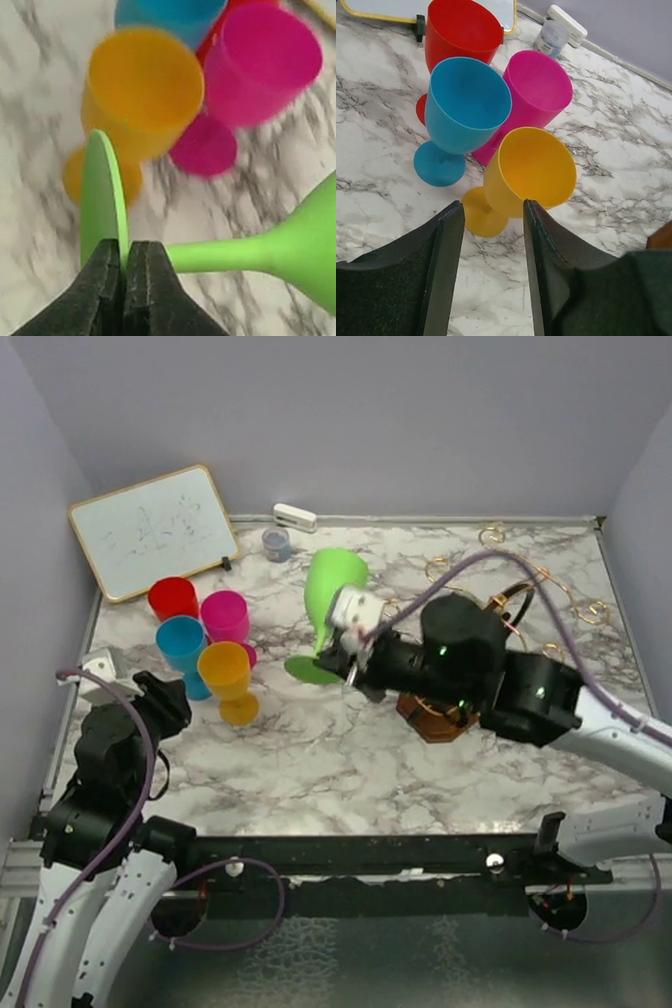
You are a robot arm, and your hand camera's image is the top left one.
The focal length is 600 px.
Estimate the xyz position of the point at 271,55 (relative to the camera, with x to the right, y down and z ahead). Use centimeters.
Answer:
(8.5, -9.2, 49.5)

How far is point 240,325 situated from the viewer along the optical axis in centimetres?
53.0

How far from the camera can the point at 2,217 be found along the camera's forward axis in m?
0.515

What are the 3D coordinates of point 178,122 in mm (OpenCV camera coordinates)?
(7, -32, 420)

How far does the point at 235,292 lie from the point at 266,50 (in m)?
0.215

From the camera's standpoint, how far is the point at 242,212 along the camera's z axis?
580mm

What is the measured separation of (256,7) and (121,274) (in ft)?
1.286

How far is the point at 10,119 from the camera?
21.95 inches

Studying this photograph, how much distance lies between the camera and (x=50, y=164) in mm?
548

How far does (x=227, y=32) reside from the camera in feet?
1.579

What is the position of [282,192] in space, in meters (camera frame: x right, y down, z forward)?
(0.114, 0.024, 0.601)

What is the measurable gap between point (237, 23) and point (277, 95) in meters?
0.076

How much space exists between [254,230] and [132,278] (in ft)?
1.551

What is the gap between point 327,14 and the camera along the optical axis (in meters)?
0.686

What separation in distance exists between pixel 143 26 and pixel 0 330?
263mm

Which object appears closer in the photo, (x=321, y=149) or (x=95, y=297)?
(x=95, y=297)

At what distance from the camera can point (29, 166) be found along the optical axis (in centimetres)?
54.2

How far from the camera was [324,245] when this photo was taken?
0.550 ft

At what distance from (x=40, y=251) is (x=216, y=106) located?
7.61 inches
